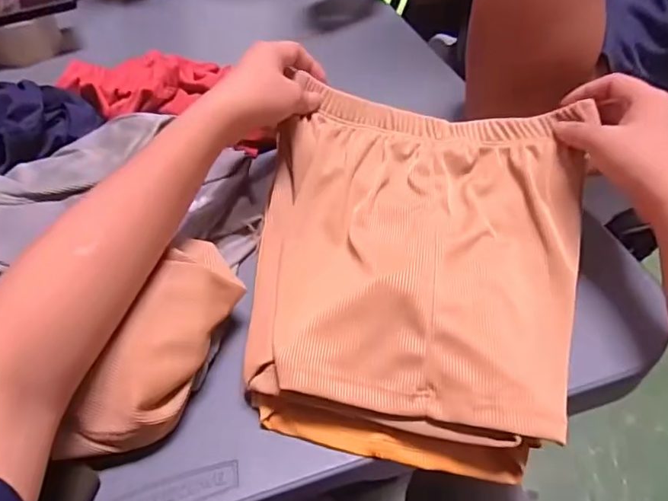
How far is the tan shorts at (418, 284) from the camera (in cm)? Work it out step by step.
Opposite edges: (430, 116), (402, 428)
Actual size ≈ 22.1 cm
Apparent size = √((430 - 402)² + (428 - 116)²) = 313 px
Focal length ≈ 510 px
Distance from the camera = focal length · actual size / apparent size = 510 · 22.1 / 313 = 36.0 cm
